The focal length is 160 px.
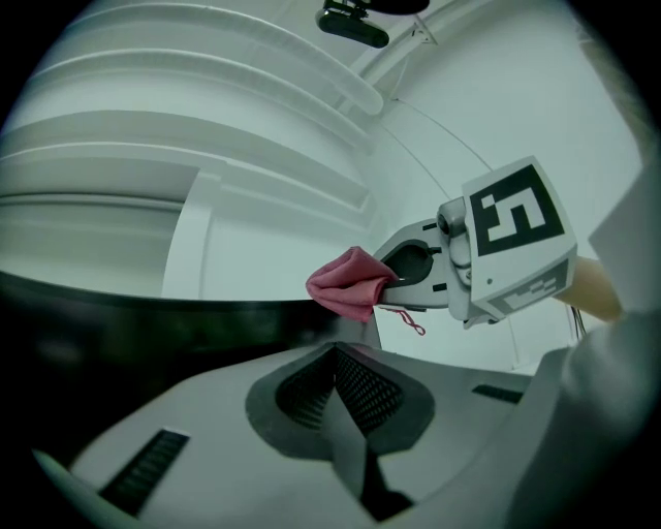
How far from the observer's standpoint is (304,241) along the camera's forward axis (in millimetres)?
662

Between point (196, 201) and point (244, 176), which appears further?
point (244, 176)

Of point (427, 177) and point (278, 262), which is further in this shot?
point (427, 177)

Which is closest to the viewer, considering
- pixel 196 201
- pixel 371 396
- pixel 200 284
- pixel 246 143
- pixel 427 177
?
pixel 371 396

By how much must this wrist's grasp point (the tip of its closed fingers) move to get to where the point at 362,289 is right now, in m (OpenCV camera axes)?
(0.023, -0.029, 0.039)

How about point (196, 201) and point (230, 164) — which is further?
point (230, 164)

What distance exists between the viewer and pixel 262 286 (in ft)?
1.49

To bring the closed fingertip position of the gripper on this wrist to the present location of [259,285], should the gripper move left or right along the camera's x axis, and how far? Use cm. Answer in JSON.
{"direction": "left", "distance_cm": 22.2}

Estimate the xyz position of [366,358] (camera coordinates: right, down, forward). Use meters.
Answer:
(0.021, 0.054, 0.082)

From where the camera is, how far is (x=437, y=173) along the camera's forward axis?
65.3 cm

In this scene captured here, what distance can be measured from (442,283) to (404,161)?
98.2 centimetres

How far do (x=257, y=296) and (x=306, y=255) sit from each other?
267 mm

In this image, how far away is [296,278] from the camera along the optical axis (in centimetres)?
55.1

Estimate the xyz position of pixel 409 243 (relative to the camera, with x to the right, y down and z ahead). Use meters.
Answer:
(0.092, -0.025, 0.169)

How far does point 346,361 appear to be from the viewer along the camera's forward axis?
0.288ft

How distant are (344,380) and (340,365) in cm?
1.1

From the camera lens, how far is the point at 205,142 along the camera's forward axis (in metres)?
0.44

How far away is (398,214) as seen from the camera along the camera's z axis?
84.2 cm

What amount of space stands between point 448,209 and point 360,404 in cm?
15.5

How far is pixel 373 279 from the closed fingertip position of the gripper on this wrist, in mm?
69

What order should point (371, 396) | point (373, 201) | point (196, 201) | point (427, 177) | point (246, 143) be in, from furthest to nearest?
point (373, 201)
point (427, 177)
point (246, 143)
point (196, 201)
point (371, 396)

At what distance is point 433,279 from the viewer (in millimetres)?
132

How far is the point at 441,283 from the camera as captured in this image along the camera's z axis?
126 millimetres

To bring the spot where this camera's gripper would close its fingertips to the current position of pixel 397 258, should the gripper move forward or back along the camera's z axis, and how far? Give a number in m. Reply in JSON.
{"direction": "forward", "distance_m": 0.073}

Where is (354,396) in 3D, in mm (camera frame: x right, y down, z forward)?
(15, 80, 77)

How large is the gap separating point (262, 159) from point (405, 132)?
87.3 cm

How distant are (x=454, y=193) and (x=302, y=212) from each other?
2.501 ft
